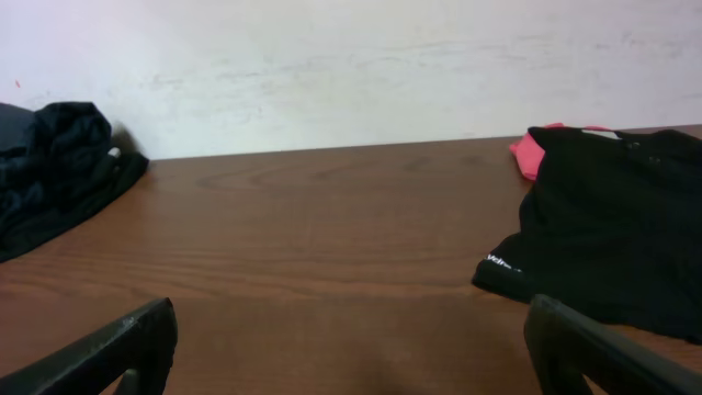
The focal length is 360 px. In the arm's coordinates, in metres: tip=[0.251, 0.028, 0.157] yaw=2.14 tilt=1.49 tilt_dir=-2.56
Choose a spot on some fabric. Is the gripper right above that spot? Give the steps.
Fabric: pixel (603, 251)
Going straight down, the gripper lands: below the picture
Gap right in the picture ~ 0.210 m
Gap up in the picture ~ 0.190 m
Picture right, in the arm's axes = (cos(yaw), sin(yaw)) = (cos(2.14), sin(2.14)) = (-0.539, 0.842)
Picture up, in the arm's axes = (-sin(yaw), cos(yaw)) = (-0.842, -0.539)
Move = gap right * picture right + gap up * picture up = 0.210 * (-0.539, 0.842) + 0.190 * (-0.842, -0.539) = (-0.273, 0.074) m
New position = tip + move = (0.251, 0.028) + (-0.273, 0.074) = (-0.022, 0.102) m
Distance to move = sqrt((-0.273)**2 + 0.074**2) = 0.283 m
Lined up (within 0.02 m)? 0.283 >= 0.02, so no
